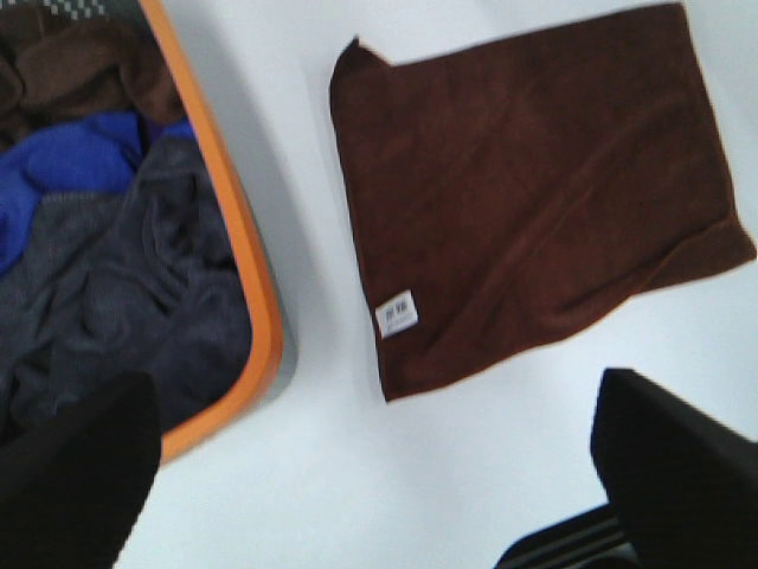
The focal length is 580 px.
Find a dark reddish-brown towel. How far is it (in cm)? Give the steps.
Position in the image: (538, 178)
Endpoints: (352, 224), (723, 152)
Size in pixels = √((723 − 352)² + (224 − 152)²) = 378 px
True size ≈ 32.2 cm
Distance = focal length × true size ÷ size in pixels = 580 × 32.2 ÷ 378 = 49.4 cm
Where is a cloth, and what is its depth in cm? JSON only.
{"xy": [90, 154], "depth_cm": 43.0}
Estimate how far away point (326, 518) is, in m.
0.432
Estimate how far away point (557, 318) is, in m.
0.463
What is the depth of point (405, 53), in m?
0.538
